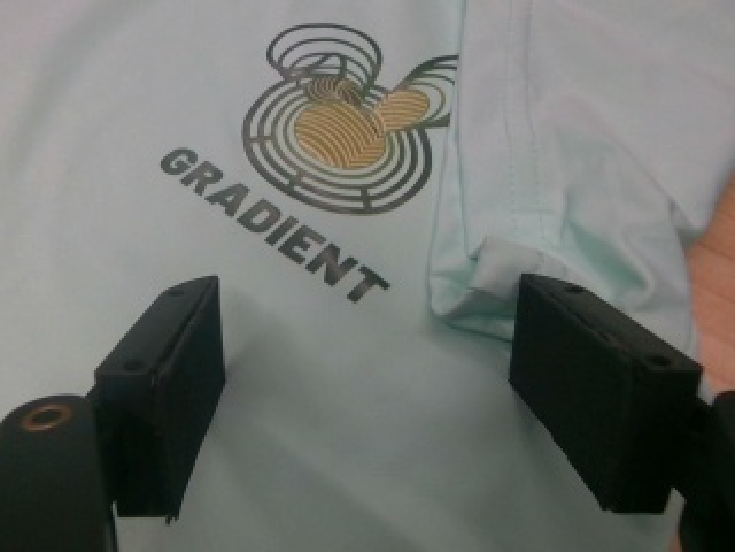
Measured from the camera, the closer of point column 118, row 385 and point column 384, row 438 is point column 118, row 385.
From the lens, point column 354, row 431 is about ten centimetres away.
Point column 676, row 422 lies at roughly seven centimetres from the camera.
